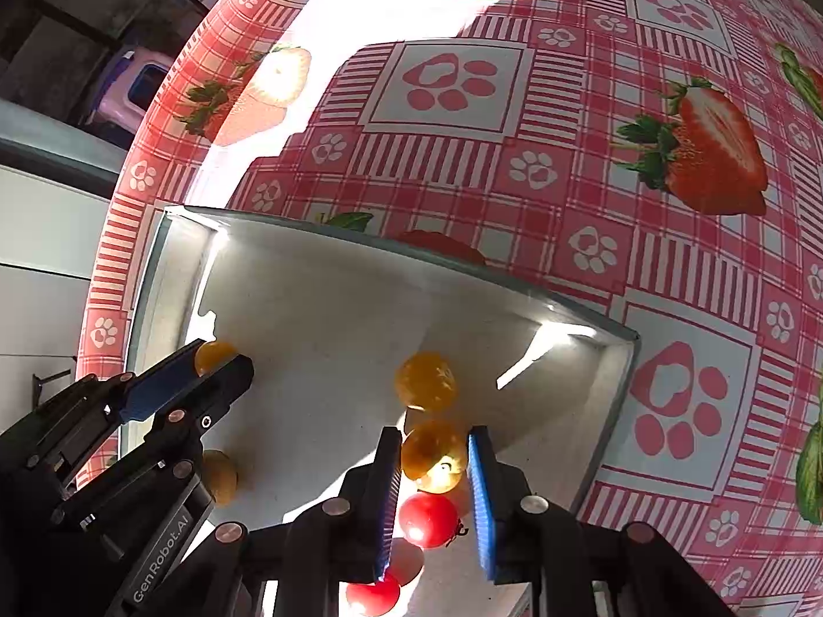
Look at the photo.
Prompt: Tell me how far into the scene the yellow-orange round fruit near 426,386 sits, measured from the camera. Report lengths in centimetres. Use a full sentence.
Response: The distance from the camera to the yellow-orange round fruit near 426,386 is 11.6 centimetres.

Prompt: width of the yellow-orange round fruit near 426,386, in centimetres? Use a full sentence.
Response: The estimated width of the yellow-orange round fruit near 426,386 is 2.0 centimetres.

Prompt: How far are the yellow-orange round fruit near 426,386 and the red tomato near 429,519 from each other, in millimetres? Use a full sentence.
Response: In the real scene, the yellow-orange round fruit near 426,386 and the red tomato near 429,519 are separated by 46 millimetres, point to point.

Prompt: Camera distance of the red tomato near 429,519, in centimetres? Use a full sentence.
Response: From the lens, the red tomato near 429,519 is about 11.3 centimetres away.

